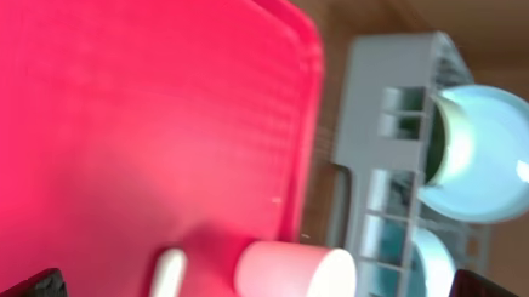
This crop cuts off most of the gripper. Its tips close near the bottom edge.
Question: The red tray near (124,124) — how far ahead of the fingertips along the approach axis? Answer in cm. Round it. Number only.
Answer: 17

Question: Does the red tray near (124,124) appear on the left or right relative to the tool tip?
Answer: left

